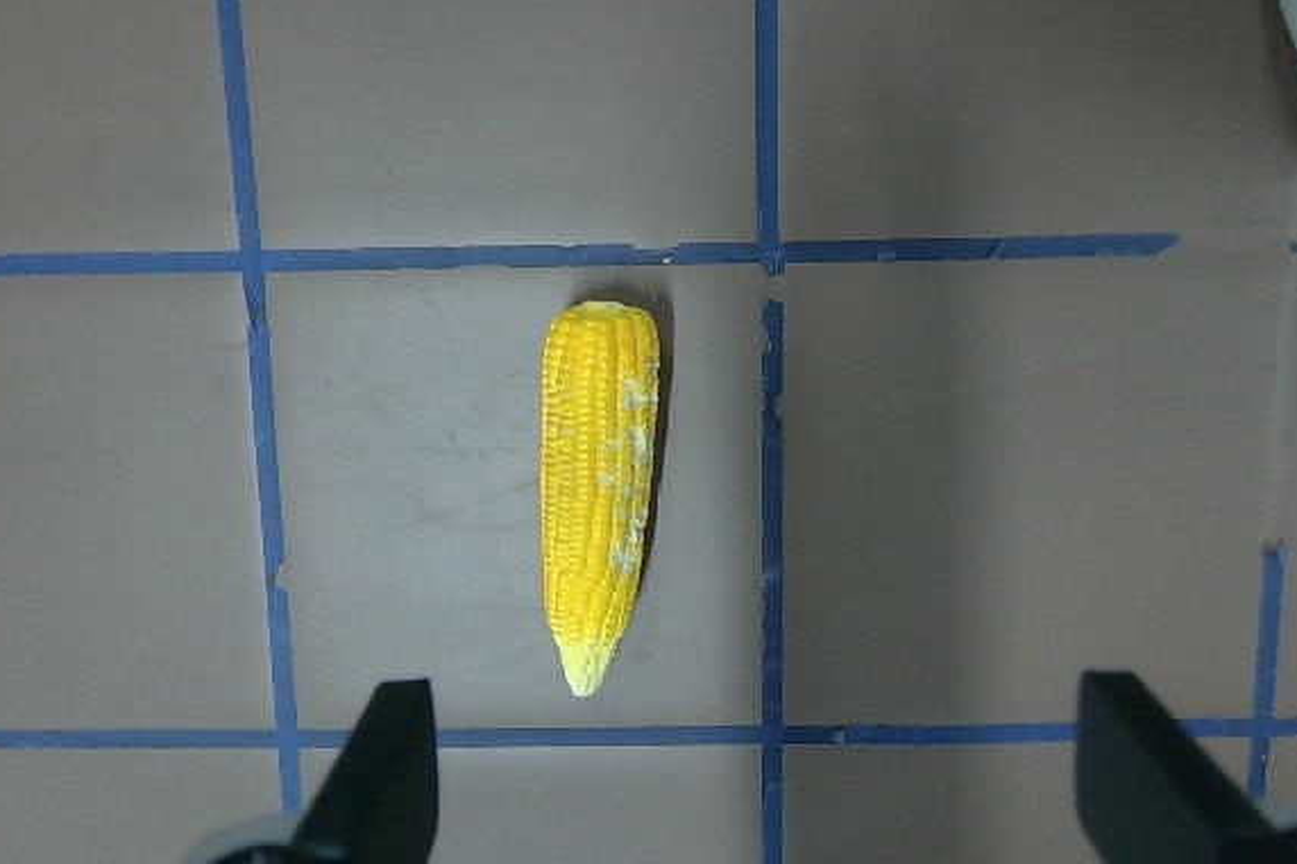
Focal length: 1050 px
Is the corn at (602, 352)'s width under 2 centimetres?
No
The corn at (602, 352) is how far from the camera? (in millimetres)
446 millimetres
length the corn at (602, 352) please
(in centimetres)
18.1 centimetres
